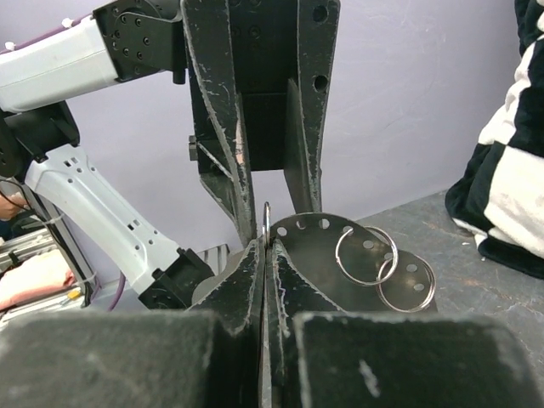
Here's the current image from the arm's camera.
Between the point at (164, 141) and the point at (62, 111), how far is it? [cm] Tell me briefly.
Around 27.6cm.
how far is the point at (57, 36) from the point at (164, 70) in real life
[cm] Answer in a sentence.
It's about 12.5cm.
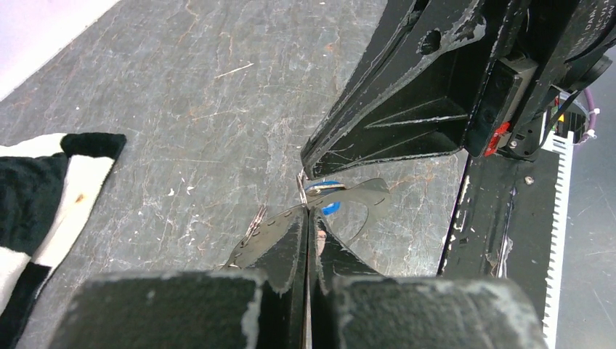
Between the point at (267, 201) and the point at (357, 218), how far is it? [cm] Tell me briefly.
Around 11.8cm.
how far is the point at (531, 190) from the point at (458, 149) in real life
[cm] Answer in a sentence.
It's about 33.4cm.
